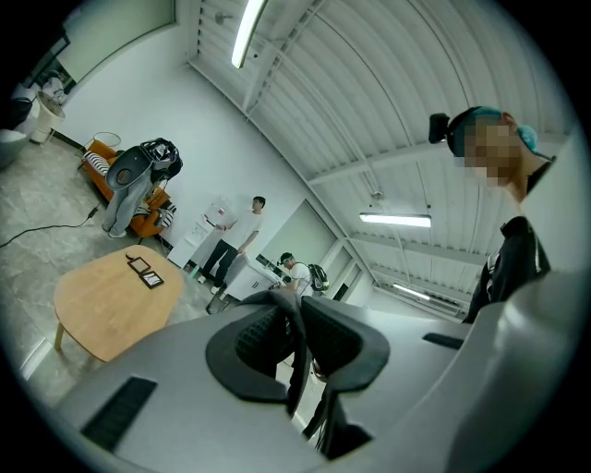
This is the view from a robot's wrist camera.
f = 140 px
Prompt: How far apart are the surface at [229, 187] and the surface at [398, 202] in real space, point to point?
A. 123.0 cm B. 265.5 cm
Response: B

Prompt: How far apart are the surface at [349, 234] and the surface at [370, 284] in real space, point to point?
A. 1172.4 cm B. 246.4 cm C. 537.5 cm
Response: B

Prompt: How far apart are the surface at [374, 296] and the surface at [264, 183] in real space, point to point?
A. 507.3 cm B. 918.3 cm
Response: A

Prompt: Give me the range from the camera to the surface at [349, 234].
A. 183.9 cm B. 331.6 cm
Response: B

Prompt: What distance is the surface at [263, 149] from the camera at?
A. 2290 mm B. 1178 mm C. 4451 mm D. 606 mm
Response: A

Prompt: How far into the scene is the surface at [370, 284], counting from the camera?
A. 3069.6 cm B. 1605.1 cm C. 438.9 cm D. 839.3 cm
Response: C

